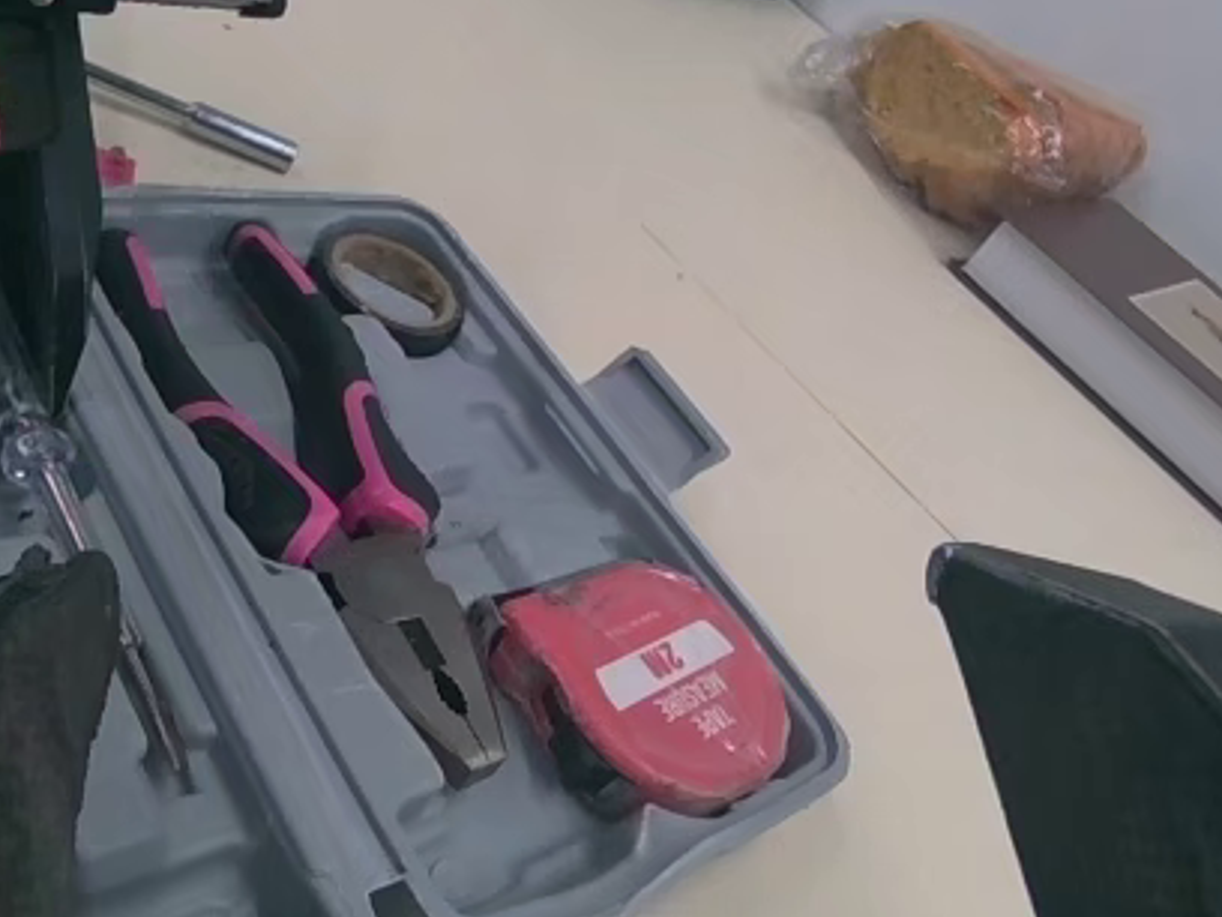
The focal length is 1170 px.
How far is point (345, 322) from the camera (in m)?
0.293
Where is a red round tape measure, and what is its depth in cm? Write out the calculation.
Pixel: (651, 699)
Edges: (572, 580), (723, 807)
Span in the image = sqrt((723 - 572)^2 + (807 - 580)^2) = 273 px
Real span: about 5.7 cm
Distance from the camera = focal length * real span / span in the image = 1170 * 5.7 / 273 = 24.4 cm
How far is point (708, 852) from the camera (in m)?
0.229
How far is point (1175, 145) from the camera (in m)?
0.657
